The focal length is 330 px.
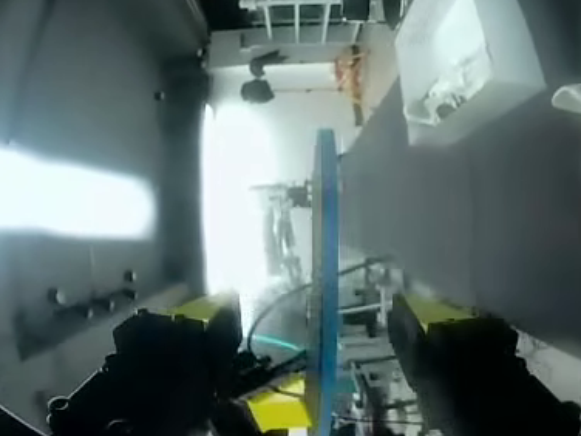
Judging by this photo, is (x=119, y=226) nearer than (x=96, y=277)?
No

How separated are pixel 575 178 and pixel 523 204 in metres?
0.133

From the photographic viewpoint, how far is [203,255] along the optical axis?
193.99 inches

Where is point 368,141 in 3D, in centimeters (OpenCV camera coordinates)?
(38.6, -37.7, 156.0)

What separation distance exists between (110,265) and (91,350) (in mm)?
967

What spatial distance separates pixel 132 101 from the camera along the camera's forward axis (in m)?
3.492

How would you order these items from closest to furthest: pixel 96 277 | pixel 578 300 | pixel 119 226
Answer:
pixel 578 300 < pixel 96 277 < pixel 119 226

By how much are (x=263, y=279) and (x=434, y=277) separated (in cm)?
98.2

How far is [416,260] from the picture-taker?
99.1 cm

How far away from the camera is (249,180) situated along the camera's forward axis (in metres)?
4.867

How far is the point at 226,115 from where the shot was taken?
4.906 metres

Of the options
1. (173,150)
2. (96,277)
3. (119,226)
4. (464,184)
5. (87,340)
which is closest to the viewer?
(464,184)

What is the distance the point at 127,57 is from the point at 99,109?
2.490ft

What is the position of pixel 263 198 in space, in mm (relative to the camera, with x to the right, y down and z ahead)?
(-149, -105, 1796)

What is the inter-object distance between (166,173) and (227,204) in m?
1.098

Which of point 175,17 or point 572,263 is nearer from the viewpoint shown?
point 572,263

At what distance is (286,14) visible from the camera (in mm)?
4251

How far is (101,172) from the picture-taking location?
3071 millimetres

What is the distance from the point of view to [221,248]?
192.68 inches

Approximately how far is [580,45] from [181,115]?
520.1 cm

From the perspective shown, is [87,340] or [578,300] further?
[87,340]

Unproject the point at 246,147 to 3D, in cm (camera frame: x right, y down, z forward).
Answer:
(-68.0, -105.6, 487.2)

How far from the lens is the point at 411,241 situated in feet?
3.394
